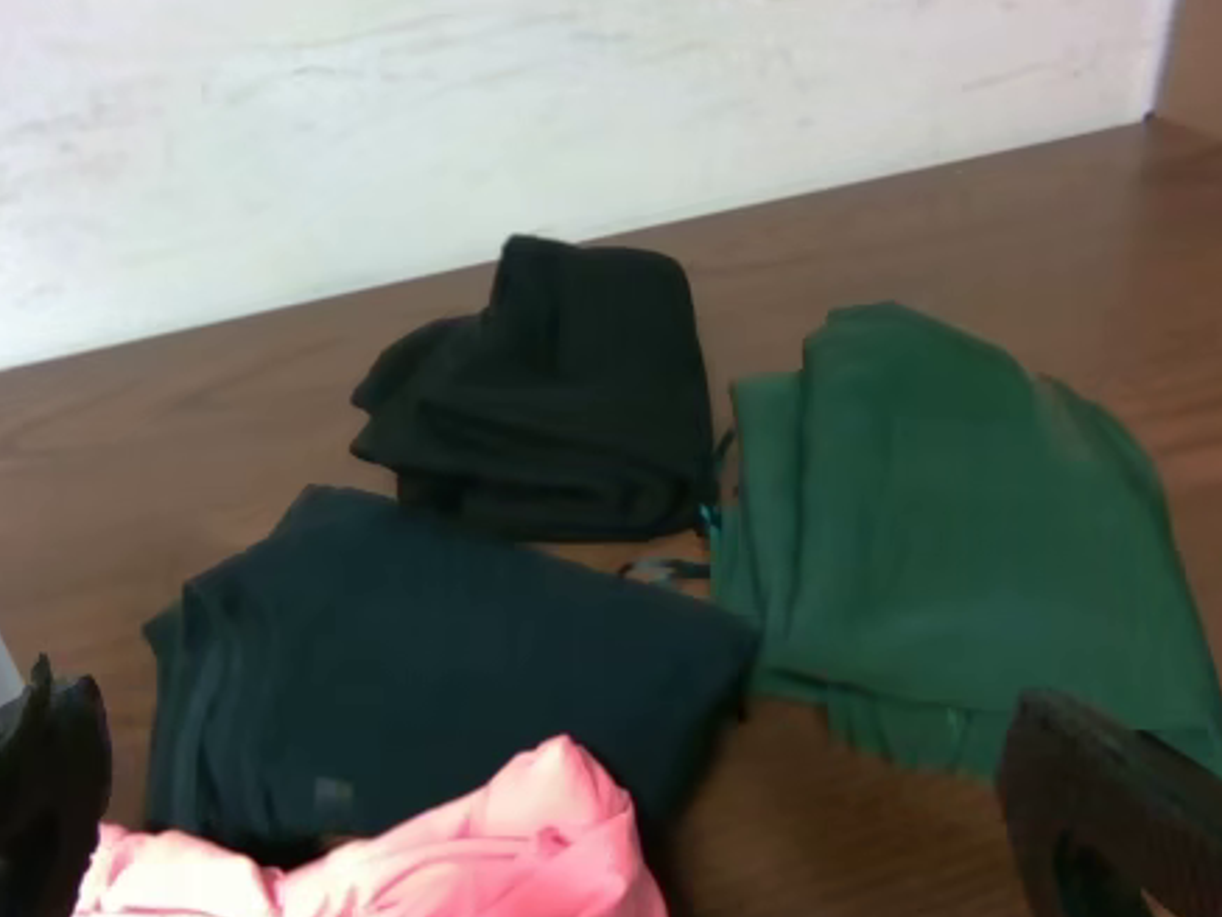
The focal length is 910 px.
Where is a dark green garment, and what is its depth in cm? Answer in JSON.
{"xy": [946, 563], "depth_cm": 26.2}
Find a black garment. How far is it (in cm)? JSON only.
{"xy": [538, 429], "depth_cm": 34.3}
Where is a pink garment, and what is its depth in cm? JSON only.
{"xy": [513, 859], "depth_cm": 20.6}
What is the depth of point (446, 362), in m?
0.386
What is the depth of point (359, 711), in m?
0.282
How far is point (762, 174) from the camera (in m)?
0.630
